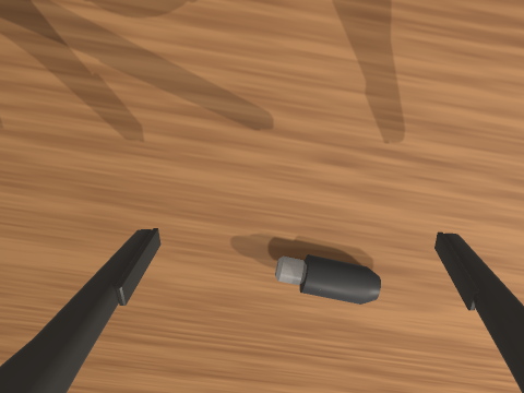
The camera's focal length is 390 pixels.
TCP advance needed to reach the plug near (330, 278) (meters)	0.026
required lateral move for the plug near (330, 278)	right
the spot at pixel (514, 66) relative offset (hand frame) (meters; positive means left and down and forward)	(-0.089, -0.056, +0.045)
